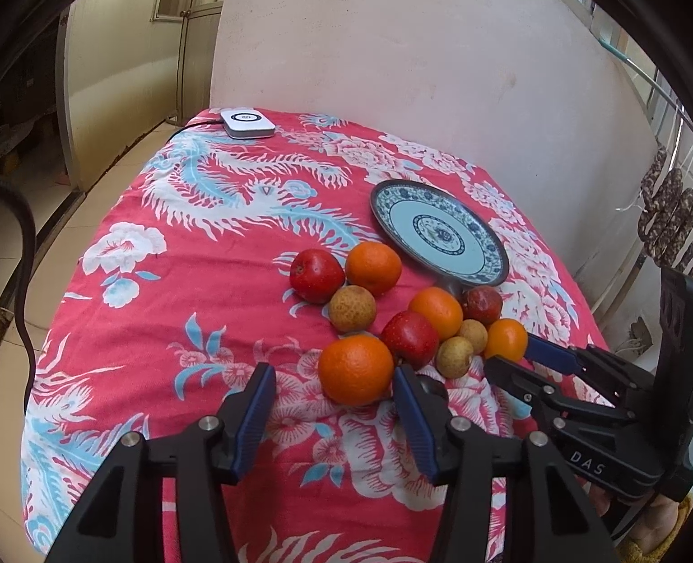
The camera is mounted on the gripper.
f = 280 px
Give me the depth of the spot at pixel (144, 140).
about 1.369 meters
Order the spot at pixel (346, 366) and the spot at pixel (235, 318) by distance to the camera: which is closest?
the spot at pixel (346, 366)
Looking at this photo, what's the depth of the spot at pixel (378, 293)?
about 0.166 meters
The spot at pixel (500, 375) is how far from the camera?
about 0.145 meters
